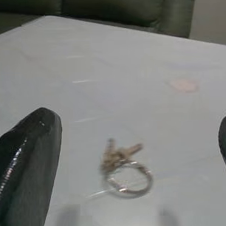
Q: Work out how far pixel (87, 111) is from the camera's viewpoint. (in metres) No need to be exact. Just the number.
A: 0.37
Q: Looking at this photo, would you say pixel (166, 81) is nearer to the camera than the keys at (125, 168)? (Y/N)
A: N.
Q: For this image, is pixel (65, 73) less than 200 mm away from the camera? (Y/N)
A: N.
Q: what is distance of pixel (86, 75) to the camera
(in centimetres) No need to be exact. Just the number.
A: 47
